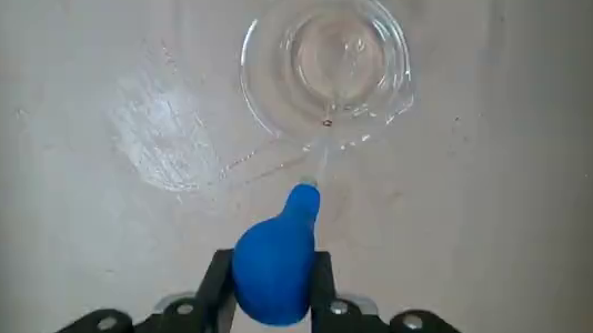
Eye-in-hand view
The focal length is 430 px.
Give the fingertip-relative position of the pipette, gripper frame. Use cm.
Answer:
right by 0.2, up by 1.3, back by 1.9
